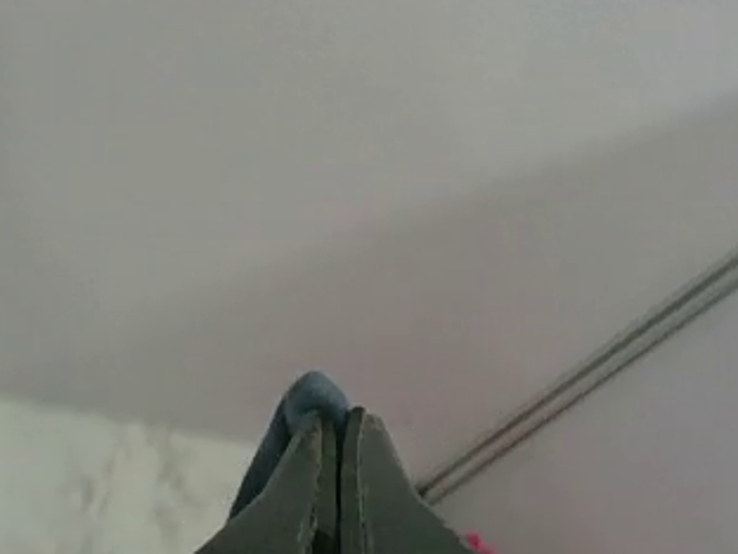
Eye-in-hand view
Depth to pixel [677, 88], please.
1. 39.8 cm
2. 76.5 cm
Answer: 2
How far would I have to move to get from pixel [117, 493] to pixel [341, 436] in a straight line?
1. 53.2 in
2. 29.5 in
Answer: 2
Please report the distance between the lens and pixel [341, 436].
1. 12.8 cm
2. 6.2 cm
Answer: 1
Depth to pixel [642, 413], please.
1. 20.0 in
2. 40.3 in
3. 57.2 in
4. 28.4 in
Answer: 2
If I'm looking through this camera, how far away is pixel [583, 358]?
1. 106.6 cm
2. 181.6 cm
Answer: 1
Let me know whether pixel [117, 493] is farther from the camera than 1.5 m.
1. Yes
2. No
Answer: 2
